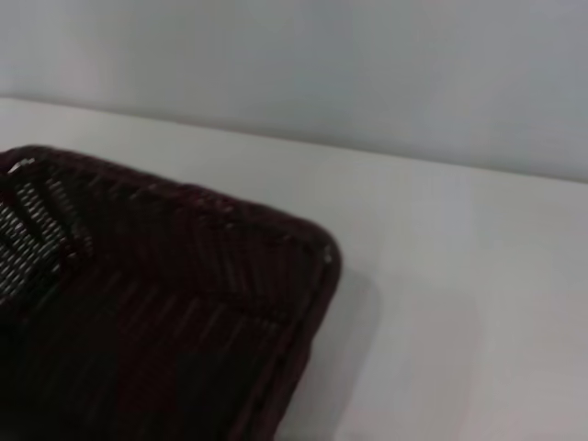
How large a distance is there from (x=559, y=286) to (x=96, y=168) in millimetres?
381

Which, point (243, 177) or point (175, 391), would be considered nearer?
point (175, 391)

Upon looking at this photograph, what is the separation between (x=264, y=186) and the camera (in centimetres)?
56.5

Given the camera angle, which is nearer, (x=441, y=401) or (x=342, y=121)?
(x=441, y=401)

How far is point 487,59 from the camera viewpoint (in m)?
0.48

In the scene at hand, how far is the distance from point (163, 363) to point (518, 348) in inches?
10.76

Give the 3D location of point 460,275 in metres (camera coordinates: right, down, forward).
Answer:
(0.136, 0.045, 0.473)

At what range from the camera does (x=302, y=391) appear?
0.42m

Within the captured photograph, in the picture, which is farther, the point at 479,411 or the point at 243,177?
the point at 243,177

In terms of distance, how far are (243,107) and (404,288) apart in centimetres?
27.5

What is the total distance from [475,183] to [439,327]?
0.546 ft

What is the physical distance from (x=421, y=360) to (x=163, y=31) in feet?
1.32

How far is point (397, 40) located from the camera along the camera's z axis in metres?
0.49

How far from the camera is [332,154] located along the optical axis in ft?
1.93

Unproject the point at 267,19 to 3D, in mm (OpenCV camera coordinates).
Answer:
(-30, -186, 515)

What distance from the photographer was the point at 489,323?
442 millimetres

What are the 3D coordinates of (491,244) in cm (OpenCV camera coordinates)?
(16.9, 2.0, 49.2)

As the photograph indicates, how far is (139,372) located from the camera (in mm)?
435

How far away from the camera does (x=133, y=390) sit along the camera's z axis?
42.5 centimetres

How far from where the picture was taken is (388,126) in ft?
1.86

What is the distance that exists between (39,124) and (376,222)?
1.424ft
